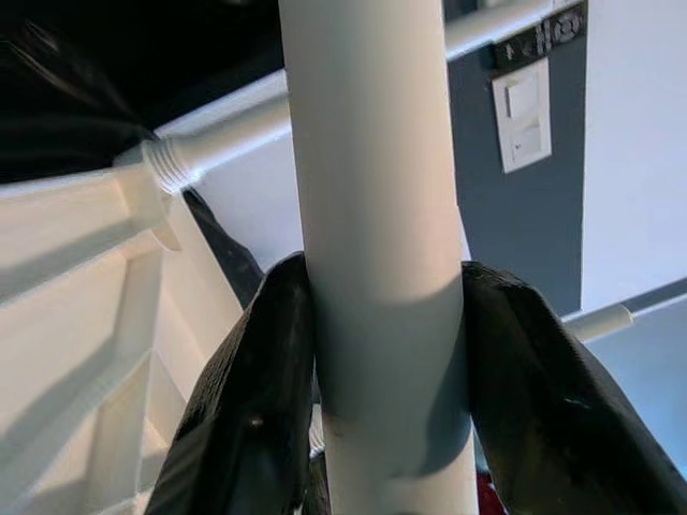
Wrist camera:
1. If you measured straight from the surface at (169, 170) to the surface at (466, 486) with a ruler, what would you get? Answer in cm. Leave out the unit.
40.4
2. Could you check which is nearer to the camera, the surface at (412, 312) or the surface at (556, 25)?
surface at (412, 312)
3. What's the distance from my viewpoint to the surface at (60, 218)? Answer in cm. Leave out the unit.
29.0
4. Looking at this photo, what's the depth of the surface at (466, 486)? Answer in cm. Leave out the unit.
8.8
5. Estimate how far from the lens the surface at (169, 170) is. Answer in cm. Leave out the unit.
41.5
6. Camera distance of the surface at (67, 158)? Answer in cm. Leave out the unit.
35.3
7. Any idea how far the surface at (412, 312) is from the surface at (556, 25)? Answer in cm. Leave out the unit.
67.8
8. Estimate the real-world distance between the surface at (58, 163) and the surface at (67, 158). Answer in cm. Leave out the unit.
1.7
